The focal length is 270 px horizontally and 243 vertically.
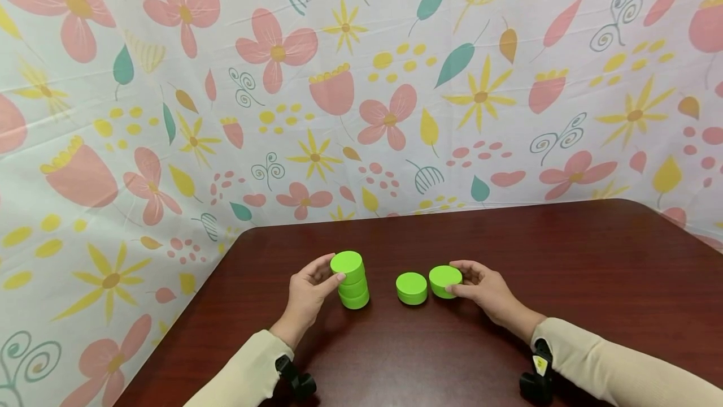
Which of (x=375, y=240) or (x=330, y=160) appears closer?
(x=330, y=160)

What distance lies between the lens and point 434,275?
0.461 metres

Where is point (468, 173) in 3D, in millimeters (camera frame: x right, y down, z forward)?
(270, -78, 619)

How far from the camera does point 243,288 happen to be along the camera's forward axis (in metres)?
0.586

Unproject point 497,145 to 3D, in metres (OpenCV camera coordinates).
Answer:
(0.306, -0.136, 0.561)

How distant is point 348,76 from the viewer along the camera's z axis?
0.504 meters

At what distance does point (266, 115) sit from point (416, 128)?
0.321m

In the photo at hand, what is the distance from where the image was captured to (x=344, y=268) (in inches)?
16.91

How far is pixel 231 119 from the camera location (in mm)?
602

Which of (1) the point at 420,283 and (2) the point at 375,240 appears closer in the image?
(1) the point at 420,283

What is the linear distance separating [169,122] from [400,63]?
460mm

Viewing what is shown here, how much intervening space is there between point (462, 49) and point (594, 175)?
434 millimetres

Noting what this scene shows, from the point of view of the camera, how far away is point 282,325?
382 millimetres

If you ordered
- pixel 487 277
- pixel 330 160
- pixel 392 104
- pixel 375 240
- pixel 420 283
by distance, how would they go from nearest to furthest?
1. pixel 487 277
2. pixel 420 283
3. pixel 392 104
4. pixel 330 160
5. pixel 375 240

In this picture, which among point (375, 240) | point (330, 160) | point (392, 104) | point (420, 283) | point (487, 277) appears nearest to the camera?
point (487, 277)

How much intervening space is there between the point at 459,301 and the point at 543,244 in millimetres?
248

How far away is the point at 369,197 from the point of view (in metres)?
0.695

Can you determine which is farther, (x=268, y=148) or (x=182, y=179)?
(x=268, y=148)

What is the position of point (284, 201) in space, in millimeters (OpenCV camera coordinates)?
(-182, -7, 731)

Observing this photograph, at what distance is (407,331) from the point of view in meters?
0.434

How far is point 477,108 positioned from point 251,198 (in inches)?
23.68

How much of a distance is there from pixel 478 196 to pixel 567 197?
0.205 meters

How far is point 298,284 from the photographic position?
1.376 feet
